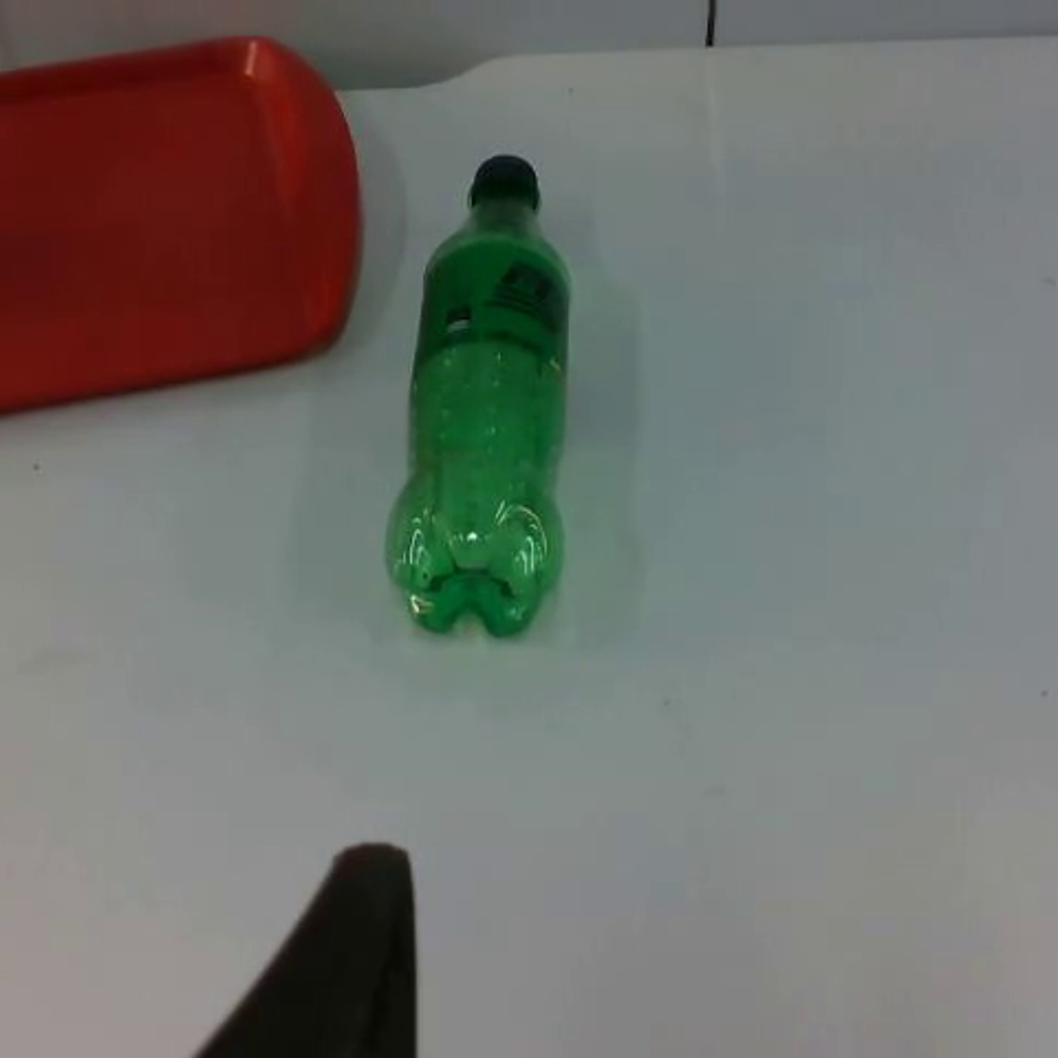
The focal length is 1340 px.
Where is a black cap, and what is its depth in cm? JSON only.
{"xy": [505, 177], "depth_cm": 59.4}
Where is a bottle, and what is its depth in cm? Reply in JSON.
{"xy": [477, 527], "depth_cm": 45.3}
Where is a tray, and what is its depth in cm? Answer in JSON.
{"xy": [128, 221], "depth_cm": 65.3}
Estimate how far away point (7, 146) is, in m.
0.70
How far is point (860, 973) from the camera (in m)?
0.40
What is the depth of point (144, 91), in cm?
72.5
